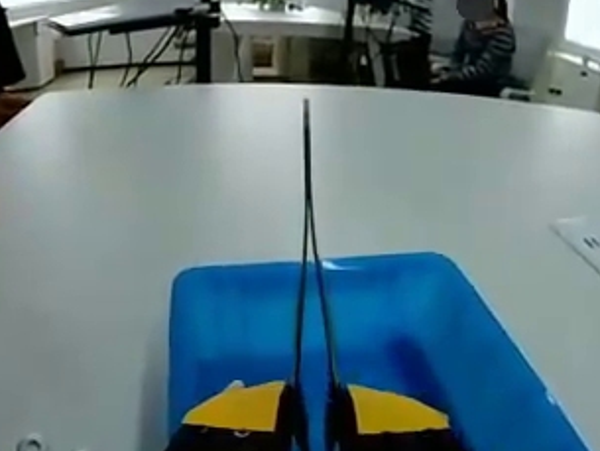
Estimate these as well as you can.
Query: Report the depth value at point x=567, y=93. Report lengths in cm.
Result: approximately 249.5 centimetres
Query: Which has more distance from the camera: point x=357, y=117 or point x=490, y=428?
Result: point x=357, y=117
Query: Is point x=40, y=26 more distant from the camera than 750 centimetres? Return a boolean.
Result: false
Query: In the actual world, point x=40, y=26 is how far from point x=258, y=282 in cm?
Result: approximately 431.6 centimetres
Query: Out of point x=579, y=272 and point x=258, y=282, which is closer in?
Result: point x=258, y=282
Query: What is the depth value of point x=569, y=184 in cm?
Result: approximately 39.7 centimetres
